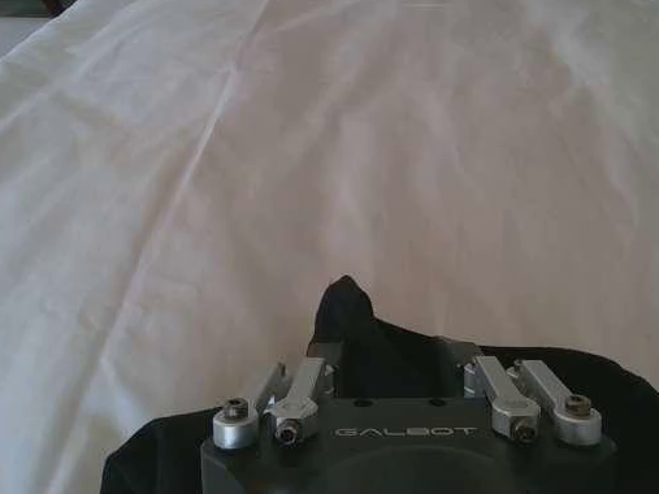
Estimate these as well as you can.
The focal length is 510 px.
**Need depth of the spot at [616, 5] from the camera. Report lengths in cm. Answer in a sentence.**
The camera is 75.3 cm from the spot at [616, 5].

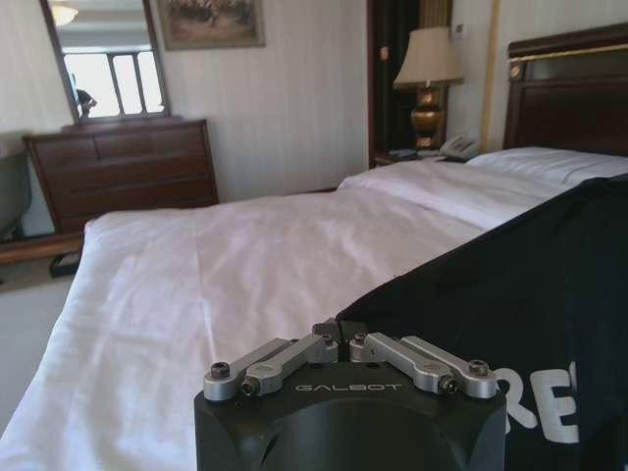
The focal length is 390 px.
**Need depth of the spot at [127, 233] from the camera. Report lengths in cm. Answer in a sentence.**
The camera is 124.7 cm from the spot at [127, 233].

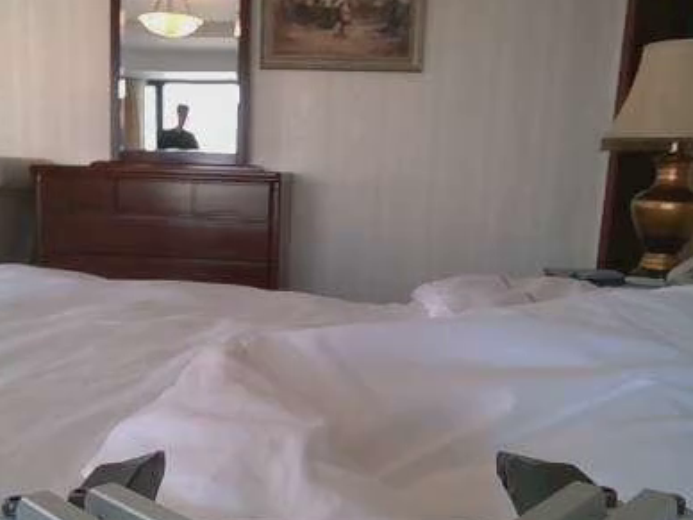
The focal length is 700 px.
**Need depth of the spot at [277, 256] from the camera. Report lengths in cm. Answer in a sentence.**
The camera is 308.7 cm from the spot at [277, 256].

